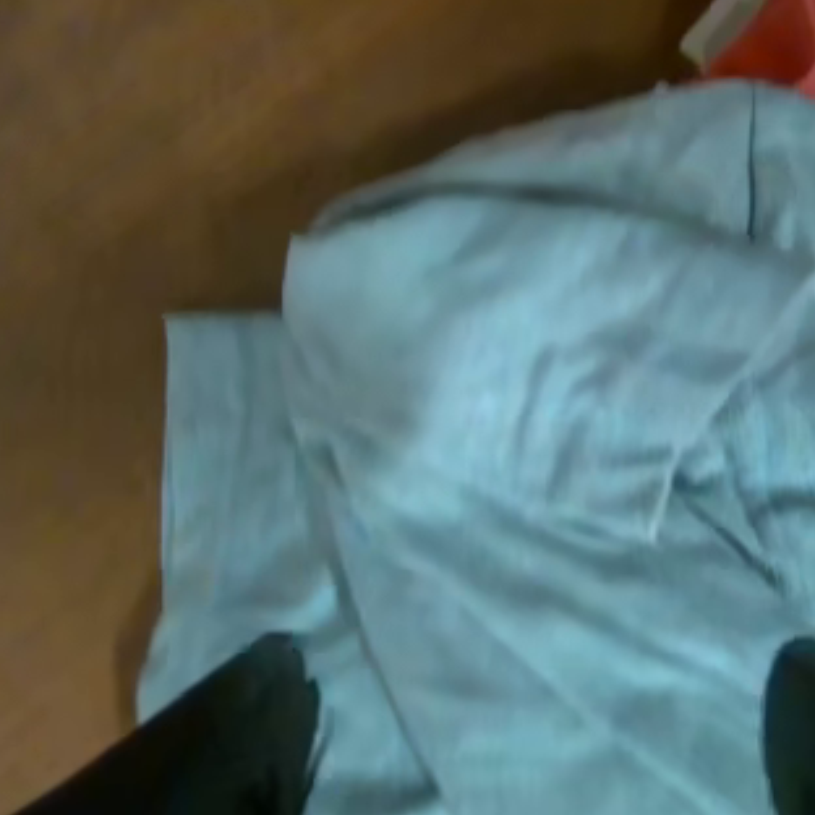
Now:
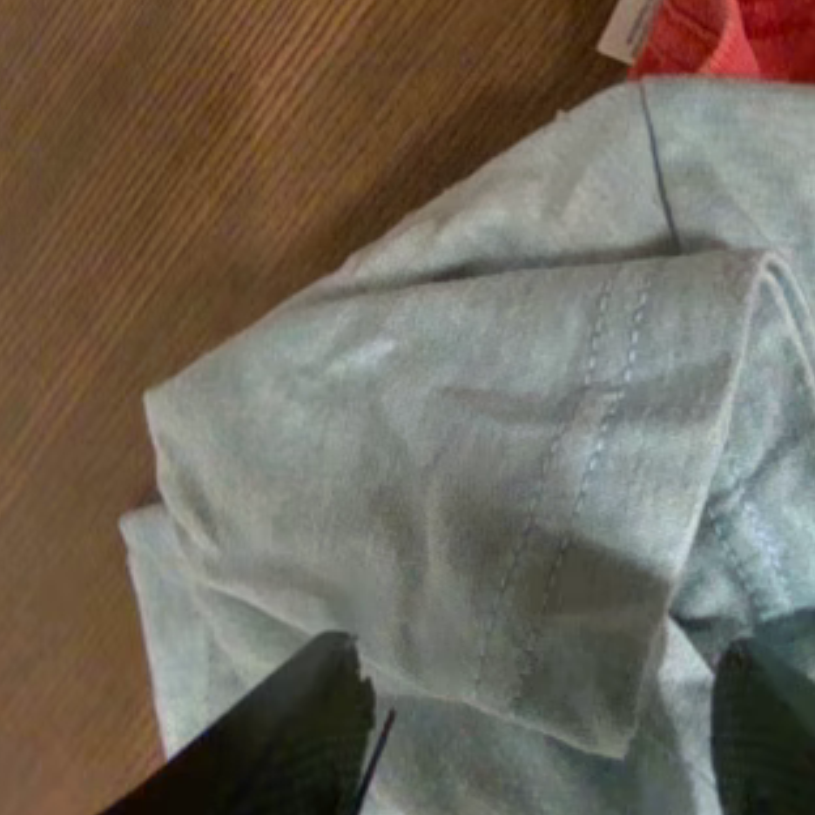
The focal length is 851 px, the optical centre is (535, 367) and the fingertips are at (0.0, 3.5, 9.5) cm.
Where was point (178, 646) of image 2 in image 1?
[203, 441]
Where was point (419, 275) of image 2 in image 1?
[539, 186]
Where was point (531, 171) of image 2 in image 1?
[653, 122]
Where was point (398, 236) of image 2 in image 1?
[526, 142]
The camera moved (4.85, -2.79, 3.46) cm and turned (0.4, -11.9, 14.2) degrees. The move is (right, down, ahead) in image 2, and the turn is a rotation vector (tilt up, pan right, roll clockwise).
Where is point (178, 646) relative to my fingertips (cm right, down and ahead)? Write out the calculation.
Same point in image 1: (203, 441)
Lens distortion: small
Without the rotation = (203, 441) rotated by (-0.4, 11.9, -14.2) degrees = (419, 497)
Parallax in x = 419 - 178 = 241 px
Pixels from centre = 419 - 535 = -116 px
Depth = (focal length * move right - pixels from centre * move ahead) / parallax = (851 * 4.85 - (-116) * 3.46) / 241 = (4127.35 - (-401.36)) / 241 = 4528.71 / 241 = 18.8 cm
Right of the camera = (x - centre x) * depth / focal length = (178 - 535) * 18.8 / 851 = -7.9 cm
Down from the camera = (y - centre y) * depth / focal length = (646 - 367) * 18.8 / 851 = 6.2 cm
Offset = (right, down, depth) - fingertips = (-7.9, 6.2, 18.8) - (0.0, 3.5, 9.5) = (-7.9, 2.7, 9.3) cm
Between the fingers? no
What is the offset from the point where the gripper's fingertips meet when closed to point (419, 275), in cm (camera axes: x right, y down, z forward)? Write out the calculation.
Same point in image 1: (539, 186)
Lens distortion: small
Without the rotation = (539, 186) rotated by (-0.4, 11.9, -14.2) degrees = (671, 172)
Parallax in x = 671 - 419 = 252 px
Pixels from centre = 671 - 535 = 136 px
Depth = (focal length * move right - pixels from centre * move ahead) / parallax = (851 * 4.85 - 136 * 3.46) / 252 = (4127.35 - 470.56) / 252 = 3656.79 / 252 = 14.5 cm
Right of the camera = (x - centre x) * depth / focal length = (419 - 535) * 14.5 / 851 = -2.0 cm
Down from the camera = (y - centre y) * depth / focal length = (275 - 367) * 14.5 / 851 = -1.6 cm
Offset = (right, down, depth) - fingertips = (-2.0, -1.6, 14.5) - (0.0, 3.5, 9.5) = (-2.0, -5.1, 5.0) cm
Between the fingers? no
